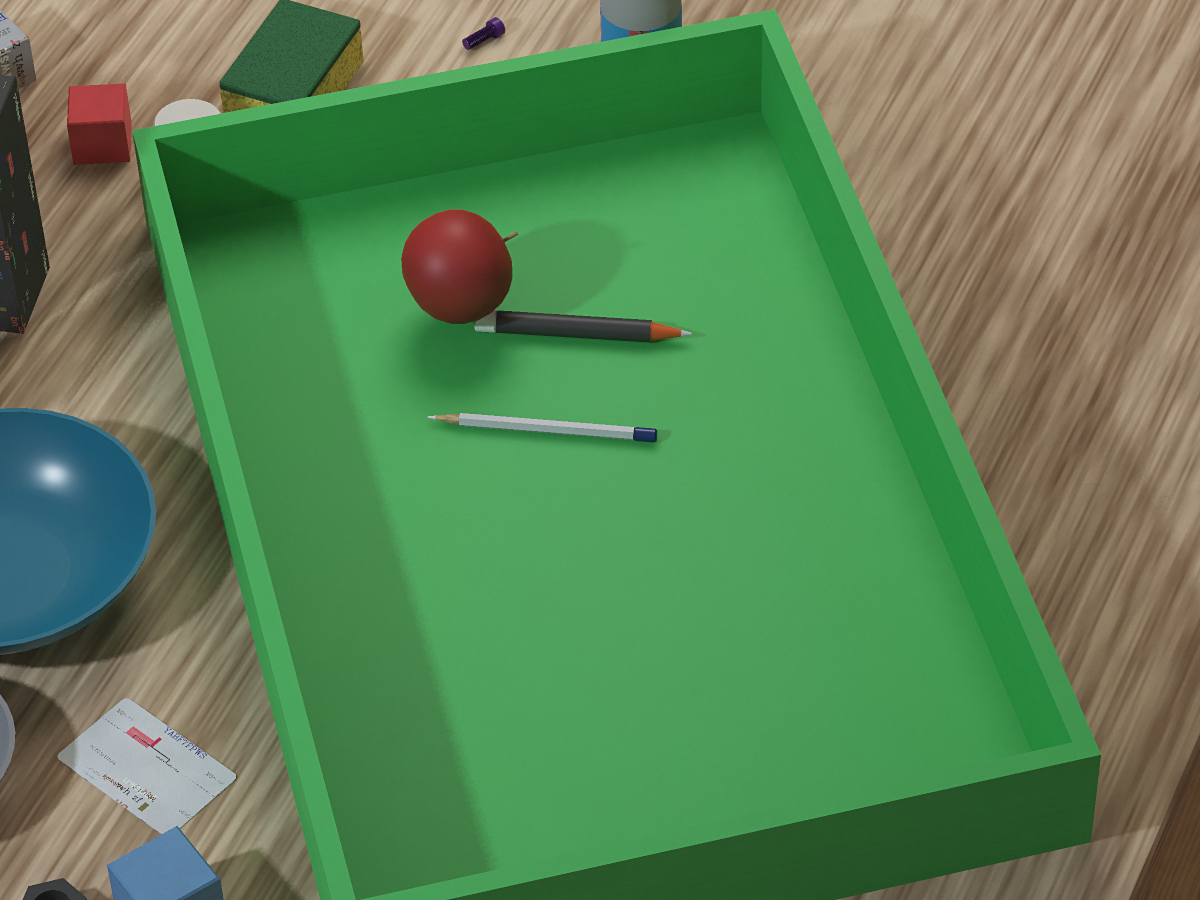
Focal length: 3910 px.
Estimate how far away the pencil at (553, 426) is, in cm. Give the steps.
True size: about 13.3 cm
Opposite edges: (428, 416), (656, 435)
Apparent size = sqrt((656 - 428)^2 + (435 - 416)^2) = 229 px
Distance from the camera = focal length * true size / apparent size = 3910 * 13.3 / 229 = 227.1 cm
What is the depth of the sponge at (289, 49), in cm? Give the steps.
True size: about 8.1 cm
Opposite edges: (236, 59), (360, 36)
Apparent size = sqrt((360 - 236)^2 + (59 - 36)^2) = 126 px
Distance from the camera = focal length * true size / apparent size = 3910 * 8.1 / 126 = 251.4 cm
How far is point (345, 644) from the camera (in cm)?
215.9
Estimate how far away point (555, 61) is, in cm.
237.2
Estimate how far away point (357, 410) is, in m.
2.279
